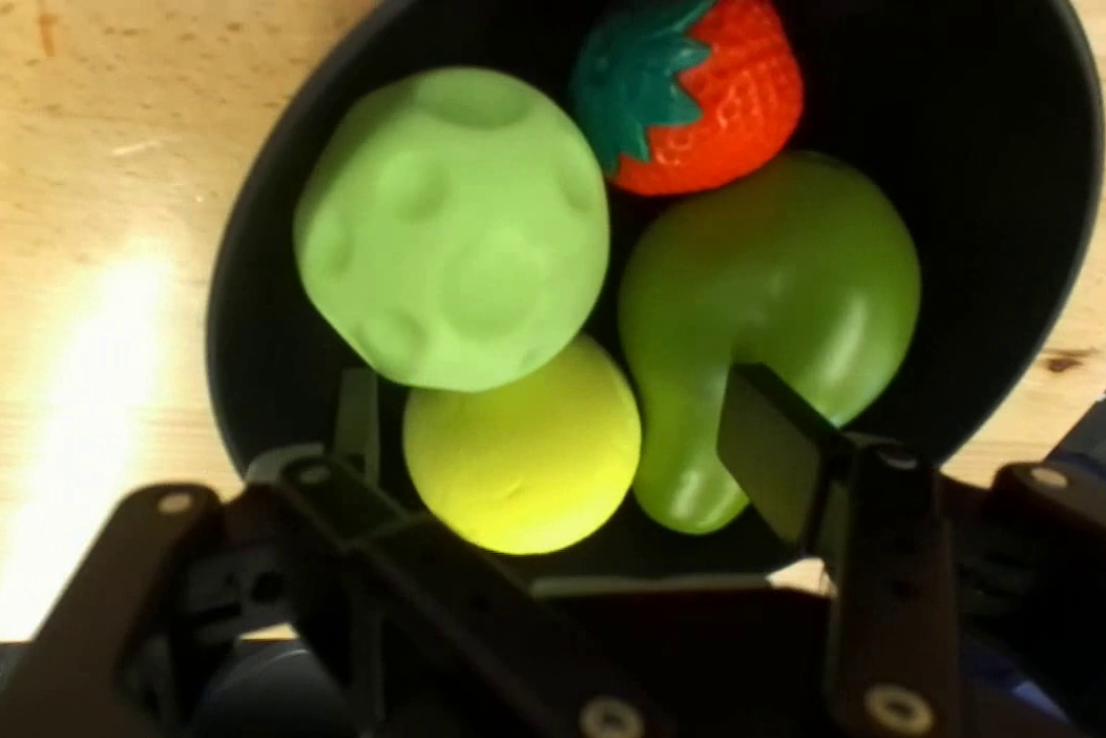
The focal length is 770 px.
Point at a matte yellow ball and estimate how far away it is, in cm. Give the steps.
Location: (522, 457)
Endpoints: (417, 492), (640, 419)
Apparent span = sqrt((640 - 417)^2 + (492 - 419)^2) = 235 px
True span ≈ 5.4 cm
Distance from the camera = focal length * true span / apparent span = 770 * 5.4 / 235 = 17.7 cm
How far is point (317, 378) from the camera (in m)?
0.19
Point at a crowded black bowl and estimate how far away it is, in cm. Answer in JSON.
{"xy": [978, 126], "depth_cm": 15.8}
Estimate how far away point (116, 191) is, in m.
0.18
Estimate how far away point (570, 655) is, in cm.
7.3
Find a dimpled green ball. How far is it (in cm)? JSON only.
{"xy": [454, 225], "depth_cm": 13.0}
